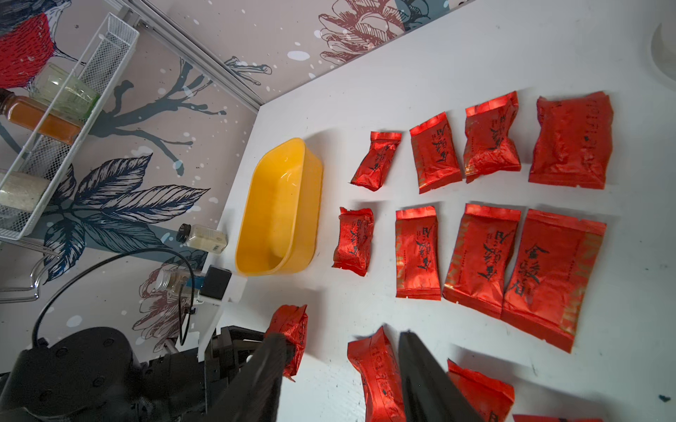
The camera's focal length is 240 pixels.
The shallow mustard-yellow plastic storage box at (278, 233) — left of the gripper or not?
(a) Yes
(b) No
(a) Yes

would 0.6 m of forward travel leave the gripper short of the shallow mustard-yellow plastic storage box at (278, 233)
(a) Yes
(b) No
(b) No

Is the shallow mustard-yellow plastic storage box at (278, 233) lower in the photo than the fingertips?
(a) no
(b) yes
(a) no

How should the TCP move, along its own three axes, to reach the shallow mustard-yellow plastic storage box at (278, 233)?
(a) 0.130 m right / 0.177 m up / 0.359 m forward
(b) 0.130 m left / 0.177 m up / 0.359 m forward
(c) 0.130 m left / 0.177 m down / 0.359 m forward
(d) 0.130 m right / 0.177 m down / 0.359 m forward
(c) 0.130 m left / 0.177 m down / 0.359 m forward

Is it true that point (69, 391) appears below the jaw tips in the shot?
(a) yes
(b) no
(a) yes

